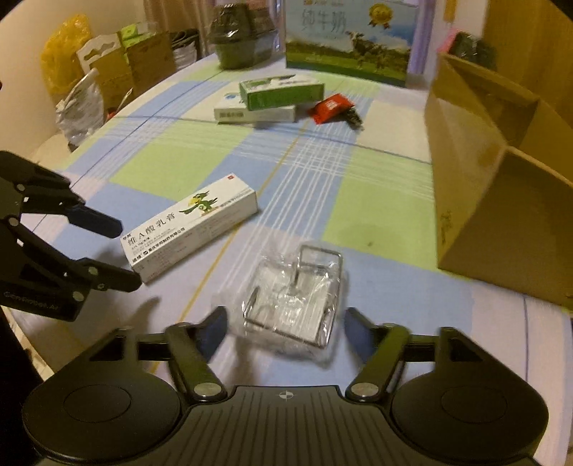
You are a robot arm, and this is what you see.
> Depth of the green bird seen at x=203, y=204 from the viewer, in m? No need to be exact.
0.23 metres from the camera.
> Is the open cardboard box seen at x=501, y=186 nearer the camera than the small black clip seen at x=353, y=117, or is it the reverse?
The open cardboard box is nearer.
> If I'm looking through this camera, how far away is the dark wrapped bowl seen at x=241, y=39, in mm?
Around 455 millimetres.
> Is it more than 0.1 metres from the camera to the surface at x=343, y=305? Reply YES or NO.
YES.
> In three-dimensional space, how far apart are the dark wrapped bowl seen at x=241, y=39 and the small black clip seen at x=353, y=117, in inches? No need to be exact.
About 14 inches, straight-line.
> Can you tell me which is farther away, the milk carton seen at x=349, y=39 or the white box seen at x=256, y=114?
The milk carton is the more distant one.
